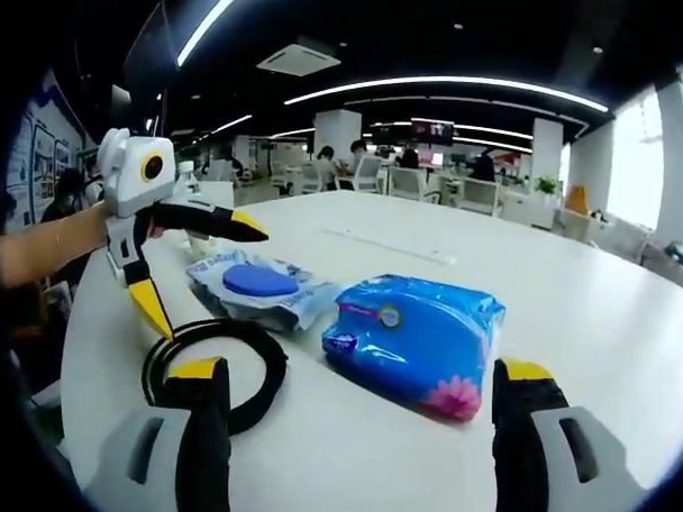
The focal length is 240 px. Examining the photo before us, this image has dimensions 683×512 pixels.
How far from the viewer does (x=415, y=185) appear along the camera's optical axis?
2403mm

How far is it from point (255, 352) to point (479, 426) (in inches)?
7.81

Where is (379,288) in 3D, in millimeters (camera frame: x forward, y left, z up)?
(179, -29, -24)

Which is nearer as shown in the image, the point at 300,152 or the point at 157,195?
the point at 157,195

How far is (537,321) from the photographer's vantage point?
219 mm

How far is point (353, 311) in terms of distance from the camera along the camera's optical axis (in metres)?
0.180

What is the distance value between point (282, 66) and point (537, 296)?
12.071 feet

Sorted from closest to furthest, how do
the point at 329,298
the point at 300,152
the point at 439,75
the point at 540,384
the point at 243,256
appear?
the point at 540,384 < the point at 329,298 < the point at 243,256 < the point at 439,75 < the point at 300,152

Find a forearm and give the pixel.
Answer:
(43, 247)

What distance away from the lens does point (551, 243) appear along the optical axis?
542mm

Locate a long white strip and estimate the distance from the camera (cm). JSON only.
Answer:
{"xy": [391, 247], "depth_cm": 45.3}

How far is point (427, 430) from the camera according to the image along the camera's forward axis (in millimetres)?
124

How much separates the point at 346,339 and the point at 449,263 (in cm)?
28.8

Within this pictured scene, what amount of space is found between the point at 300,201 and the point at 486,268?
729 mm

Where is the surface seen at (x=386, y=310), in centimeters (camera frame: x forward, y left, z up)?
(16.7, -3.3, -4.0)

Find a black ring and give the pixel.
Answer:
[272,376]

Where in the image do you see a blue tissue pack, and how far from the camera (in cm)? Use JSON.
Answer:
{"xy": [419, 337], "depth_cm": 14.9}

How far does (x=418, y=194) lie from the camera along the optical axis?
7.886 ft

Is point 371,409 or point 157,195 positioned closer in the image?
point 371,409

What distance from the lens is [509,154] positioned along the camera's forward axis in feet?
11.497

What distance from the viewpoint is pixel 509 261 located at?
0.401m

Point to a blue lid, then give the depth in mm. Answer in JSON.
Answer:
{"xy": [262, 284], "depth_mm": 267}

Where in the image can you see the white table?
[582, 298]
